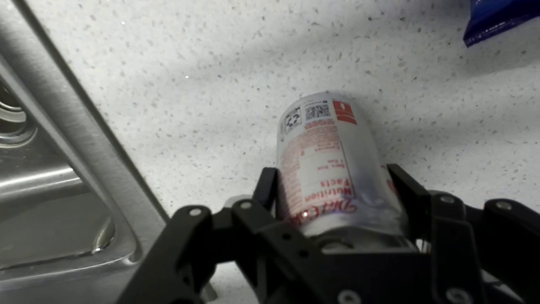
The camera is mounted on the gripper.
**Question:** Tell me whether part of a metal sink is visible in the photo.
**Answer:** Yes, on the left.

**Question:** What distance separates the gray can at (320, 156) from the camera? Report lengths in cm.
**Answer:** roughly 14.4 centimeters

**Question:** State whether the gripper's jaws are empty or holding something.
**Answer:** The gripper's jaws are around a can rather than empty.

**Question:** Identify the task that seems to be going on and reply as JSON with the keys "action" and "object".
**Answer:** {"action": "gripping", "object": "drink can"}

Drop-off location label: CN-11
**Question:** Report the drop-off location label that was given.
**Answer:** The drop-off location label is CN-11.

